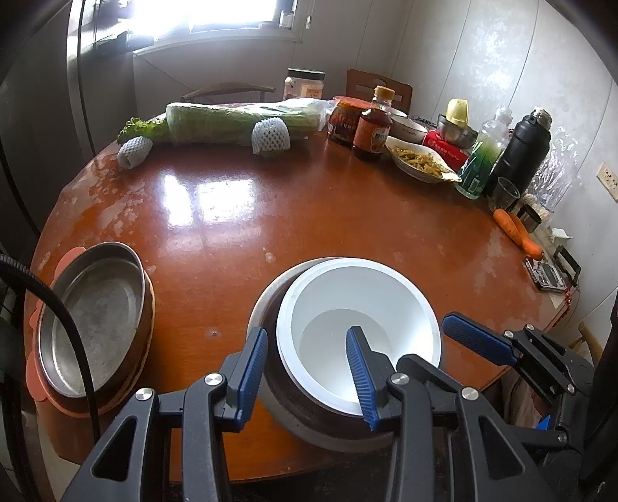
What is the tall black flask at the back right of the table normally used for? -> It is normally used for carrying drinks and keeping them hot or cold.
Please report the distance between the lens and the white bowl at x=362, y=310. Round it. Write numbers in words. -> nineteen centimetres
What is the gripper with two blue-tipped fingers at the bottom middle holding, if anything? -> It doesn't appear to be holding anything, as its fingers are open on either side of the white bowl's edge.
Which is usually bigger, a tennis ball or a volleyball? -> A volleyball
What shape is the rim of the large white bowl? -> The rim is round.
